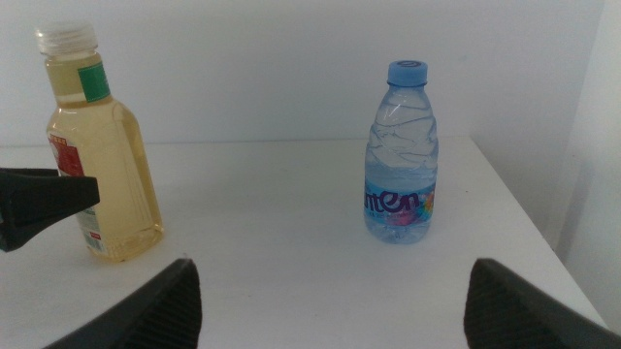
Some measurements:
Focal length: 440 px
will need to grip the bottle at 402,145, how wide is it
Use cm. 6 centimeters
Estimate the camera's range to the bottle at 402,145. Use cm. 37 centimeters
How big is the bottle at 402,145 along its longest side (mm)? 165 millimeters
